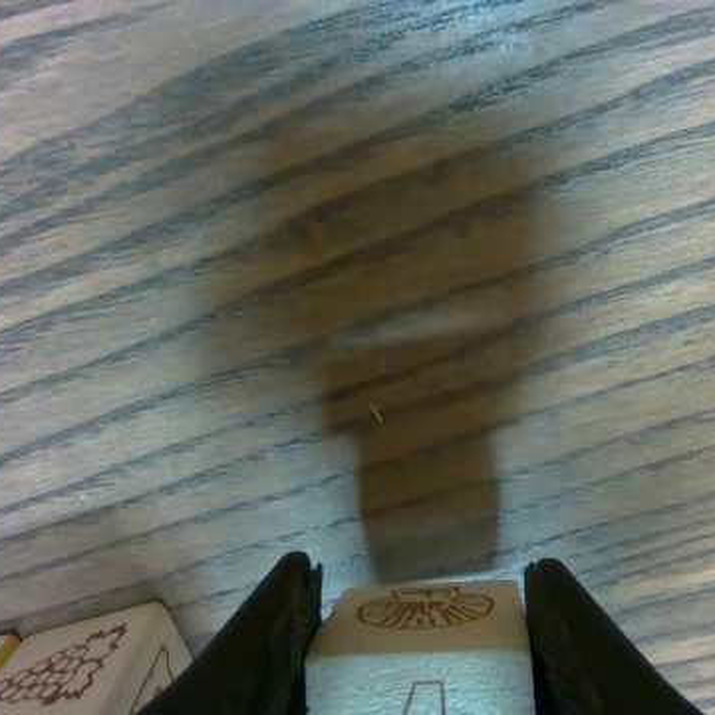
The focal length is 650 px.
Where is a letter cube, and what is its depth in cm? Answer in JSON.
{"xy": [414, 640], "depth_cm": 7.9}
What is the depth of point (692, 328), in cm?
11.3
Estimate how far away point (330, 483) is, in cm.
11.9
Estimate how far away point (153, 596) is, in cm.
12.4
